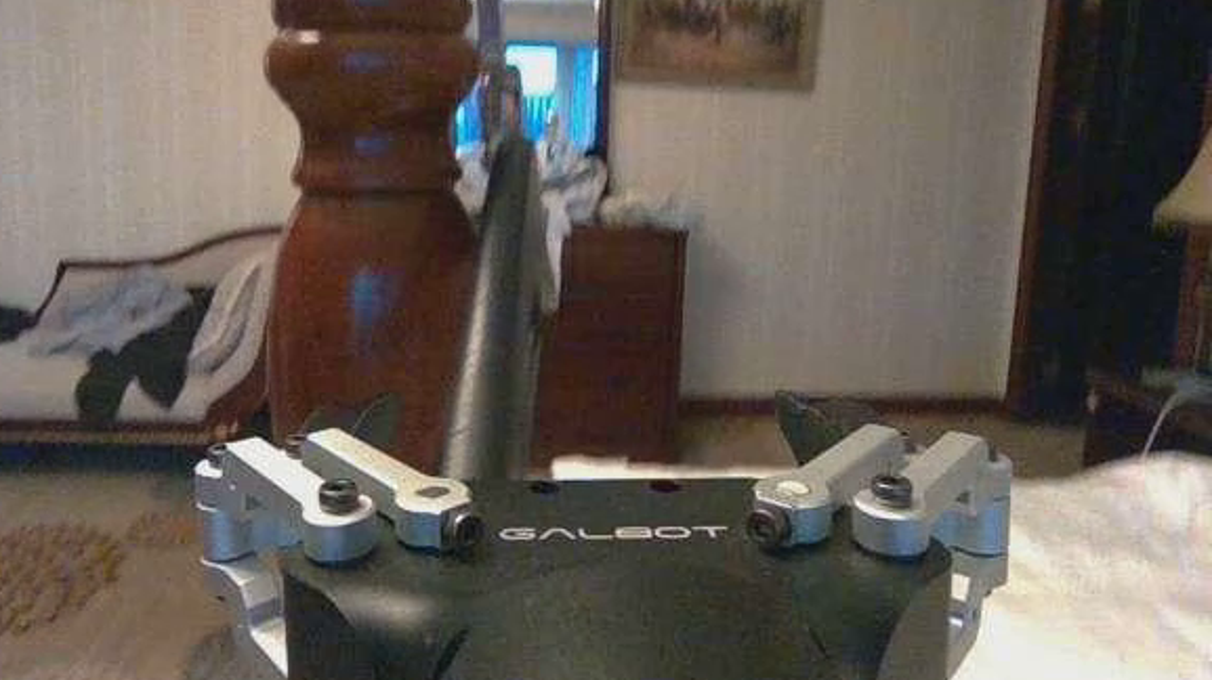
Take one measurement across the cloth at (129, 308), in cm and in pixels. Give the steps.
Physical span ~ 55.4 cm
Endpoints: (33, 341), (182, 290)
Apparent span = sqrt((182 - 33)**2 + (341 - 290)**2) = 157 px
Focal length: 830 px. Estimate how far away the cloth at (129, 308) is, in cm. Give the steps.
Distance from the camera = focal length * physical span / apparent span = 830 * 55.4 / 157 = 292.9 cm
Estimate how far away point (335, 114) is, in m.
0.269
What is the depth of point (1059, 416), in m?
3.433
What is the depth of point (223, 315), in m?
2.669
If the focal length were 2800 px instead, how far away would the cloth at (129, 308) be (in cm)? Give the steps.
Distance from the camera = focal length * physical span / apparent span = 2800 * 55.4 / 157 = 988.0 cm
